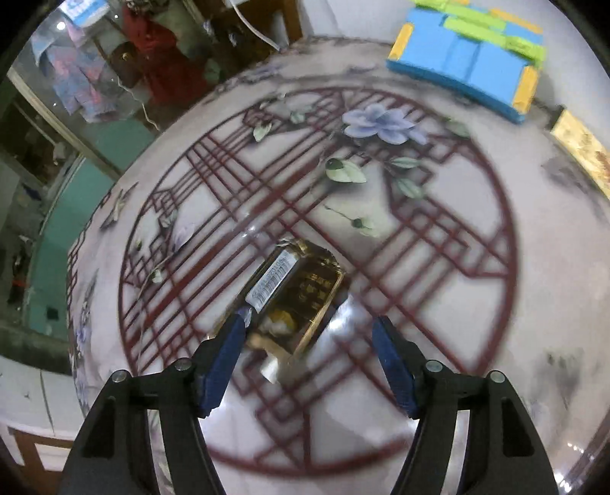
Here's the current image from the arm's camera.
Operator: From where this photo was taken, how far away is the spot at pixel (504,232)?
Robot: Roughly 13.2 cm
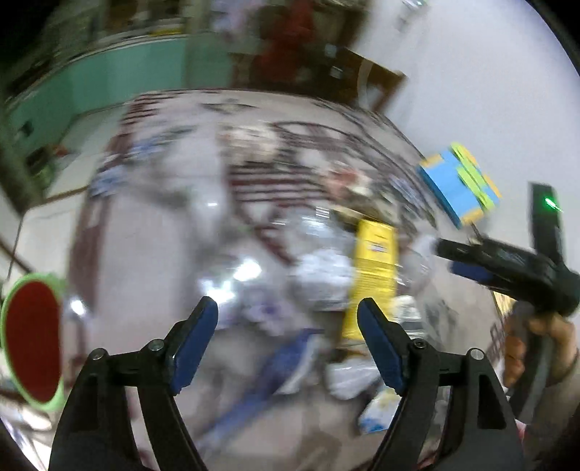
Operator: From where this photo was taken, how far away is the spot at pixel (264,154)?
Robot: Roughly 34.2 cm
